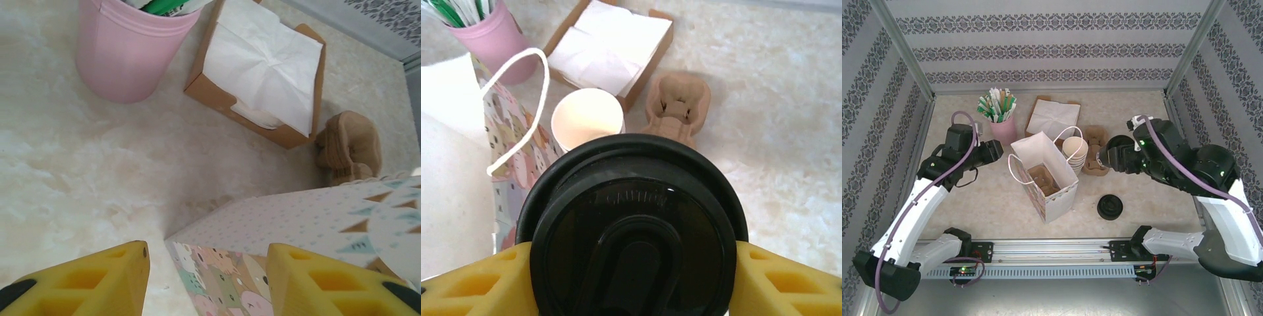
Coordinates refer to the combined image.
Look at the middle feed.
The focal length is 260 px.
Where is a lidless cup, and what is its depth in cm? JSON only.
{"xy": [586, 120], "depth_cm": 36.3}
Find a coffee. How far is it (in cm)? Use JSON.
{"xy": [635, 230], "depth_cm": 8.1}
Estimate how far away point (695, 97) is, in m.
0.465
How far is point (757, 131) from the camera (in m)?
0.488
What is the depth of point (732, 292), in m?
0.086
